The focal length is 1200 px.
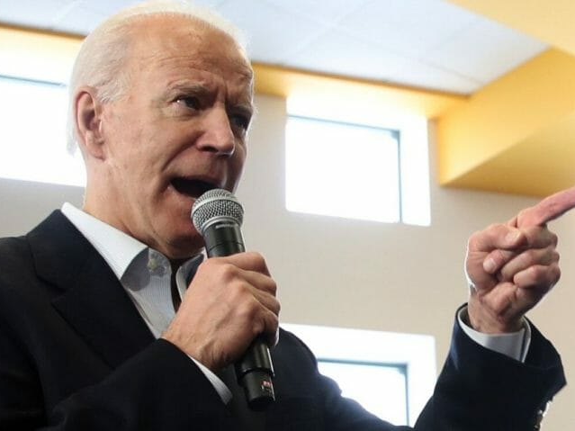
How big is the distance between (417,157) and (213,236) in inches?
216

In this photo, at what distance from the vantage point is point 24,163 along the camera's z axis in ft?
20.2

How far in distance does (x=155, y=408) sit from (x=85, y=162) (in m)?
0.75

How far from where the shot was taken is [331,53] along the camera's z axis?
6328mm

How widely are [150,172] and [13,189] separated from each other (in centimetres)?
416

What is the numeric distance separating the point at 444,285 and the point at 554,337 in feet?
2.33

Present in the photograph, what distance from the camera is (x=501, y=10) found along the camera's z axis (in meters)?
5.19

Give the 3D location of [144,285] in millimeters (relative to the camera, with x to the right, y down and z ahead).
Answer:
(-217, 106, 1818)

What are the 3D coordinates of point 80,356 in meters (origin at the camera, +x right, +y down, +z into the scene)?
(-0.28, 0.19, 1.60)

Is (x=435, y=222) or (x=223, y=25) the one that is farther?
(x=435, y=222)

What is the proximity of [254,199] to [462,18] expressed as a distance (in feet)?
4.62

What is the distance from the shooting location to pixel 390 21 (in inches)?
235

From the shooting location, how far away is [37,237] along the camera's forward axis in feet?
6.01

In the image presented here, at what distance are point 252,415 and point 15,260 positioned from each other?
0.41 metres

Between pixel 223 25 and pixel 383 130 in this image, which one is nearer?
pixel 223 25

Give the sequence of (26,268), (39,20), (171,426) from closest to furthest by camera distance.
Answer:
(171,426) → (26,268) → (39,20)

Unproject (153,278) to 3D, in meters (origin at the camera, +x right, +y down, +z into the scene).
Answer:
(-0.20, 0.10, 1.83)

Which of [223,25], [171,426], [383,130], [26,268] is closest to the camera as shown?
[171,426]

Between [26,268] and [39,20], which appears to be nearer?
[26,268]

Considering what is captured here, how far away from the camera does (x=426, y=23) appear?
19.7 ft

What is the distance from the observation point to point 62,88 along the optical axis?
6392 millimetres

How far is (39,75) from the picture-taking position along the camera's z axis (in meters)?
6.29

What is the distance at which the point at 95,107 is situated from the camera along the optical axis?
203 centimetres
